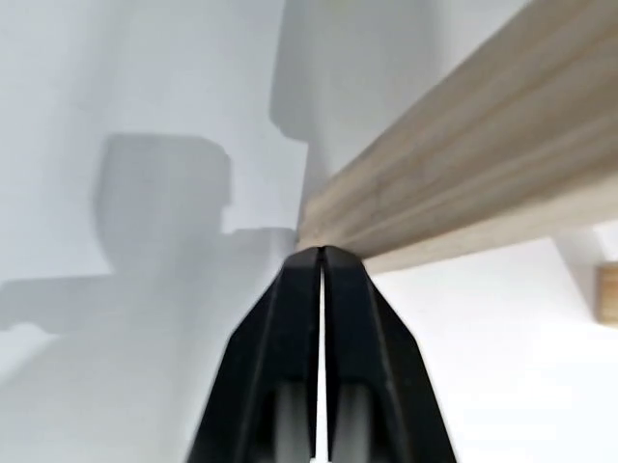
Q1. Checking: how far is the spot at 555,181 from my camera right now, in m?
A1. Looks like 0.048 metres.

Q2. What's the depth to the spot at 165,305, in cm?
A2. Roughly 10.7 centimetres.

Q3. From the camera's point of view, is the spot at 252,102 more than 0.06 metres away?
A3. Yes.

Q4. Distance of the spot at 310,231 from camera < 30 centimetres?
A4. Yes.

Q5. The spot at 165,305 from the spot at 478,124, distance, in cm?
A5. About 11.0 centimetres.

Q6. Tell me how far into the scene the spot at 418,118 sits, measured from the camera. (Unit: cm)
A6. That's 8.1 centimetres.

